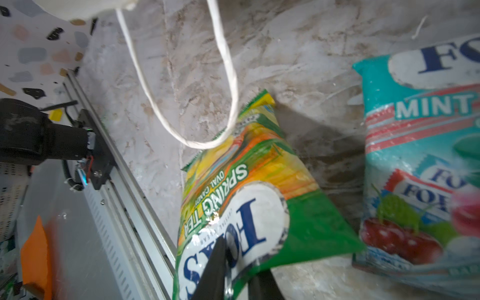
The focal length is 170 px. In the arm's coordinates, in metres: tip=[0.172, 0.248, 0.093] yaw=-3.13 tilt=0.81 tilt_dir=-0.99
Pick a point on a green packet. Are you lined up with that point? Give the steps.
Green packet: at (287, 232)
Where the gripper would land if it went straight down: (276, 220)
Error right in the image ≈ 0.031 m
Error up in the image ≈ 0.014 m (measured in the arm's xy plane; from this camera angle, the point appears below the landing spot)
Image right, in the arm's axes = (cos(yaw), sin(yaw)) = (cos(-3.13), sin(-3.13)) = (-1.000, -0.012)
Image up, in the arm's axes = (-sin(yaw), cos(yaw)) = (0.012, -1.000)
Move = error right · image right + error up · image up = 0.031 · (-1.000, -0.012) + 0.014 · (0.012, -1.000) = (-0.031, -0.014) m
New position = tip + move = (0.172, 0.248) + (-0.031, -0.014) = (0.141, 0.234) m
Length of the move = √((-0.031)² + (-0.014)²) = 0.034 m
Lined up (within 0.02 m)? 0.034 ≥ 0.02, so no
